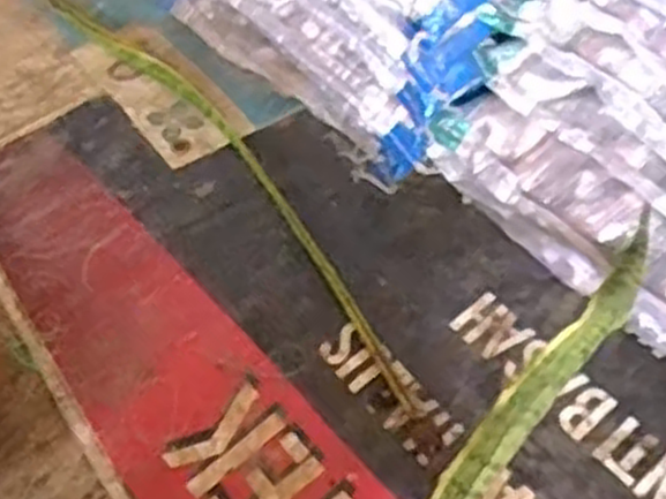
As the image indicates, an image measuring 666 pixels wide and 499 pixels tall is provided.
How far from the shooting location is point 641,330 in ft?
2.246

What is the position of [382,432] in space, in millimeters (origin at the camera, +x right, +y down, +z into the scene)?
(33, 124, 645)

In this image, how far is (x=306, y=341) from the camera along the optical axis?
67.0 cm

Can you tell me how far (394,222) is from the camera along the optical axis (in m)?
0.740

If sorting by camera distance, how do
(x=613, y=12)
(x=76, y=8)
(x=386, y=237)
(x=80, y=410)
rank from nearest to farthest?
(x=613, y=12), (x=80, y=410), (x=386, y=237), (x=76, y=8)

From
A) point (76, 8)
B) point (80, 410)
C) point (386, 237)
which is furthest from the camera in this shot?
point (76, 8)

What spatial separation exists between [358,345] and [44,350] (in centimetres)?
22.9

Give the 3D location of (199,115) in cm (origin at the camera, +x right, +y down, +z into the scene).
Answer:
(-11.5, -11.5, 77.7)

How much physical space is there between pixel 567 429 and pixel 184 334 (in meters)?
0.274

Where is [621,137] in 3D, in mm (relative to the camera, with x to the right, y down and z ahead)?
(191, -75, 630)

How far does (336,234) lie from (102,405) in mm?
222

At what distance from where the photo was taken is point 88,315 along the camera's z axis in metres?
0.681

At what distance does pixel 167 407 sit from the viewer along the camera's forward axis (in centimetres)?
64.3

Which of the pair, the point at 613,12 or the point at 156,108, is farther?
the point at 156,108

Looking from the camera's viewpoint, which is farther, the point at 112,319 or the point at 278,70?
the point at 278,70

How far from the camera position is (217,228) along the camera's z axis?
0.717m

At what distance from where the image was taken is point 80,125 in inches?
30.60

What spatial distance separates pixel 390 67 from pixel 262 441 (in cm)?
28.3

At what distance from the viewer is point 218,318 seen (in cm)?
67.9

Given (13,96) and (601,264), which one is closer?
(601,264)

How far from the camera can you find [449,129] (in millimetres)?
690

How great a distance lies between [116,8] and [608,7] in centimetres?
47.6

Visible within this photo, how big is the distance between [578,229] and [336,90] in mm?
212
